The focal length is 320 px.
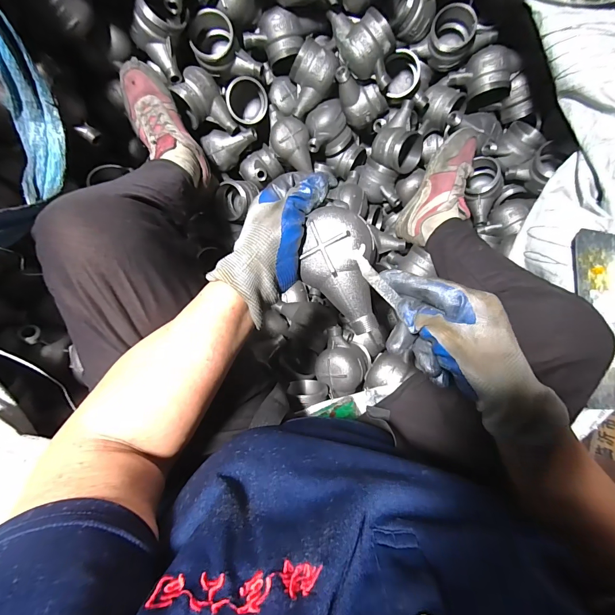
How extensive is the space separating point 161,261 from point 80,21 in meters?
0.43

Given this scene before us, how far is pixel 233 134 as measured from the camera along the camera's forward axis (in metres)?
0.65

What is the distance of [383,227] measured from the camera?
770mm

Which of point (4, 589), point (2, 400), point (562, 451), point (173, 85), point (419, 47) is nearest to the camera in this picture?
point (4, 589)

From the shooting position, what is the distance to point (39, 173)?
40.0 cm

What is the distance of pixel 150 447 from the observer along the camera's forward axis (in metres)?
0.25

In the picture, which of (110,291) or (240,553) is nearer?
(240,553)

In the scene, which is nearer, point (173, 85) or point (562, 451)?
point (562, 451)

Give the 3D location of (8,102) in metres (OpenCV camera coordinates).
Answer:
(-0.348, -0.239, 0.375)

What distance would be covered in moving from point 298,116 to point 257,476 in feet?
2.21

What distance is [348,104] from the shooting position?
64.2 cm

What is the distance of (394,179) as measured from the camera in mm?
683

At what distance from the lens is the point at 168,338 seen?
0.904 feet

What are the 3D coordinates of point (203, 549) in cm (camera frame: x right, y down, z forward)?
(-4.6, 10.9, 14.4)

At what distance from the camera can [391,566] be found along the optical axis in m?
0.16

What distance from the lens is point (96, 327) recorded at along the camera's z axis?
10.70 inches

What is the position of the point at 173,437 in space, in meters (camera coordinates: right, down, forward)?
(-0.108, 0.105, 0.260)

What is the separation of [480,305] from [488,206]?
0.51 metres

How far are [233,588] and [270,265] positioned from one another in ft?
0.69

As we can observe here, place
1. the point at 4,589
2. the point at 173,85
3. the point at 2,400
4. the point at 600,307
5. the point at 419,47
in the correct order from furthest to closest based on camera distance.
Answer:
the point at 419,47, the point at 173,85, the point at 600,307, the point at 2,400, the point at 4,589

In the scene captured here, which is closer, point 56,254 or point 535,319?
point 56,254

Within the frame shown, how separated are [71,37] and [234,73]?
24.6 cm

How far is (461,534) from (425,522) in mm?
19
